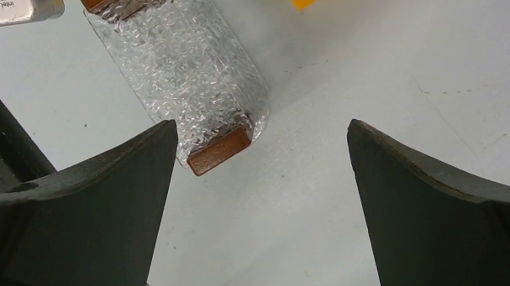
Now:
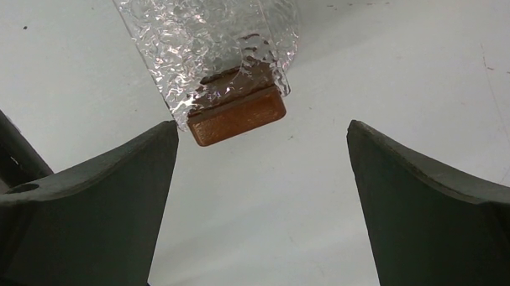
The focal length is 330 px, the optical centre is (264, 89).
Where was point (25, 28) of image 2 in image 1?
[85, 125]
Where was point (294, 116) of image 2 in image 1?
[280, 158]
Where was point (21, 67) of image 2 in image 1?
[81, 153]
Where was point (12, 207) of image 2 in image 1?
on the gripper
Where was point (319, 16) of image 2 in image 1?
[279, 79]
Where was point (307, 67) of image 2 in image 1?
[280, 118]
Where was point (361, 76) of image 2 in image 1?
[324, 118]
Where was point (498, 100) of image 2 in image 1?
[445, 116]
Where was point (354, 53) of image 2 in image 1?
[312, 101]
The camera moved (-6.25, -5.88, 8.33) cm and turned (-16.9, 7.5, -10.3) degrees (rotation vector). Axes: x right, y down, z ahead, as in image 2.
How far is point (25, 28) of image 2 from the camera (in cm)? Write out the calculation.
In image 1: (85, 125)
Lens distortion: small
With the camera's turn undone = (85, 125) rotated by (16.9, -7.5, 10.3) degrees = (24, -15)
Disparity in y = -15 − 28 = -43 px
Pixels from centre = -15 − 89 = -104 px
Depth = (focal length × move down − pixels from centre × move ahead) / disparity = (330 × (-5.88) − (-104) × 8.33) / (-43) = (-1940.4 − (-866.32)) / (-43) = -1074.08 / (-43) = 25.0 cm
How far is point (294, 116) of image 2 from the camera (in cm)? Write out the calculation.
In image 1: (280, 158)
Lens distortion: small
With the camera's turn undone = (280, 158) rotated by (16.9, -7.5, 10.3) degrees = (233, 58)
Disparity in x = 233 − 294 = -61 px
Pixels from centre = 233 − 264 = -31 px
Depth = (focal length × move right − pixels from centre × move ahead) / disparity = (330 × (-6.25) − (-31) × 8.33) / (-61) = (-2062.5 − (-258.23)) / (-61) = -1804.27 / (-61) = 29.6 cm
